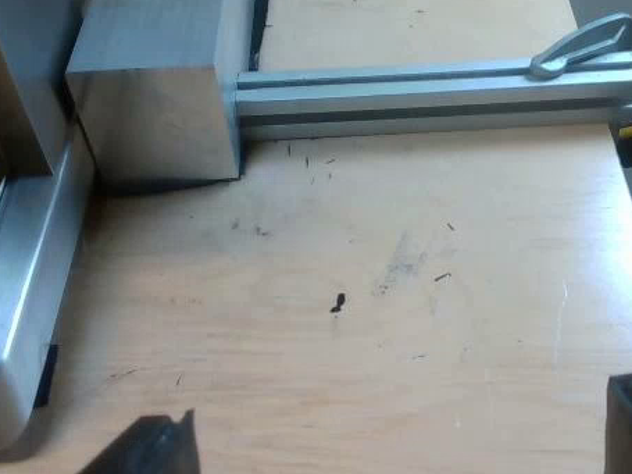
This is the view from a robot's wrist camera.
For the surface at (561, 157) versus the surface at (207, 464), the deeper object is the surface at (561, 157).
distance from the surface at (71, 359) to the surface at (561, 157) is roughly 0.296 m
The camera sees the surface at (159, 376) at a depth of 0.414 m.
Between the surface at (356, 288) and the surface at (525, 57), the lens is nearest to the surface at (356, 288).
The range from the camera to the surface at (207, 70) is 0.455 m.
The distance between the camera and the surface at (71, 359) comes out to 0.426 m.
